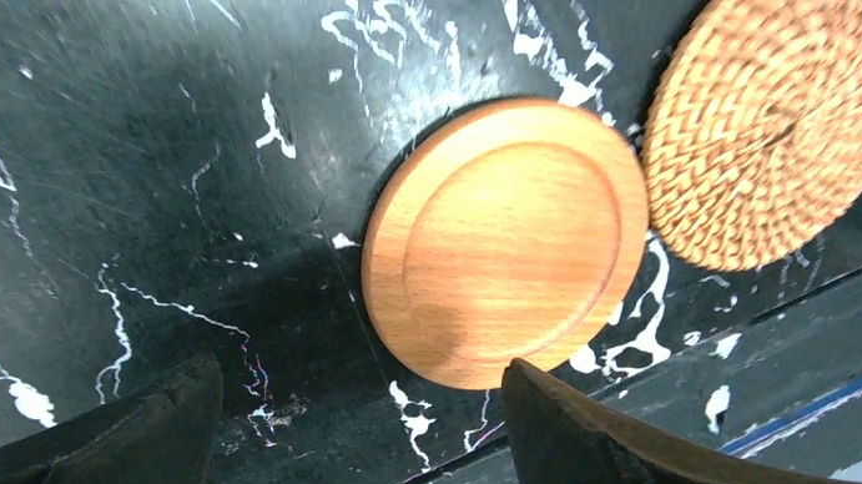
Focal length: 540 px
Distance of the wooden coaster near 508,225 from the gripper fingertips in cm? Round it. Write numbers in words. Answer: six centimetres
